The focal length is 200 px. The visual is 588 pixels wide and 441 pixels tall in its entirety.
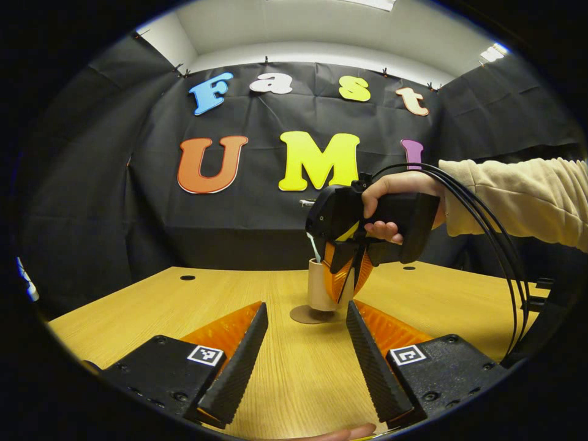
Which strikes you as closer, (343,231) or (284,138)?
(343,231)

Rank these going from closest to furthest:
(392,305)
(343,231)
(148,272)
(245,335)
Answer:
(245,335)
(343,231)
(392,305)
(148,272)

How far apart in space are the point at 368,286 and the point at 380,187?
38.3cm

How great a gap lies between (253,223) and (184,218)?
0.27m

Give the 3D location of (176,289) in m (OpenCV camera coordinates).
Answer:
(-0.309, 0.198, 0.414)

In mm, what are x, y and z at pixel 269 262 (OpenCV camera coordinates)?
(-91, 170, 686)

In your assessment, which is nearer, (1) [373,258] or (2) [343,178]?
(1) [373,258]

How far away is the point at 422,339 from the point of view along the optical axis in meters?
0.07

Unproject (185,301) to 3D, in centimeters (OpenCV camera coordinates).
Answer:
(-24.6, 20.0, 35.2)

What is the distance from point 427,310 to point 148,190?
3.149ft

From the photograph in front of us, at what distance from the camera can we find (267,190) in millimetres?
701

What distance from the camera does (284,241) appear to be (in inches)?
27.31

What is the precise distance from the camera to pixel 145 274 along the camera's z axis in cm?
56.7

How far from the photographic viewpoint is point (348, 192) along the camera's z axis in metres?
0.23

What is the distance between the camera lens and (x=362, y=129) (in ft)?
2.54

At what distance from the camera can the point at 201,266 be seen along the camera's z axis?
0.65m

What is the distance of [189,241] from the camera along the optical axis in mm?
636

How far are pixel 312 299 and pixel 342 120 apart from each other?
0.85m

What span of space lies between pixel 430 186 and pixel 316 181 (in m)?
0.57

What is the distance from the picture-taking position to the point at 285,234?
69.3 centimetres

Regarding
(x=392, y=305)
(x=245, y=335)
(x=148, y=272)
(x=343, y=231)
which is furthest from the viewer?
(x=148, y=272)

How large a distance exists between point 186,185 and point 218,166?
146 mm

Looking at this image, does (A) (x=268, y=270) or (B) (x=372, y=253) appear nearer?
(B) (x=372, y=253)
